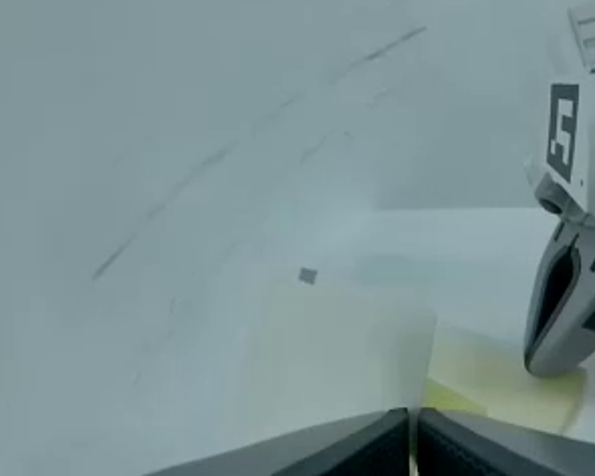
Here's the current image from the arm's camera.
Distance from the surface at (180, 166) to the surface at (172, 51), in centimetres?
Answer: Best guess: 22.3 cm.
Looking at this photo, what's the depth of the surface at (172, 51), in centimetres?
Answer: Depth: 56.1 cm.
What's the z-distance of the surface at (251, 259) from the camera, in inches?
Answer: 24.8 in.
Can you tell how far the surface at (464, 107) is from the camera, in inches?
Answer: Approximately 33.0 in.
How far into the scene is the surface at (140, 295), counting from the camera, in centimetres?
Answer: That's 56.1 cm.
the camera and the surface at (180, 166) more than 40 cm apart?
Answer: Yes.
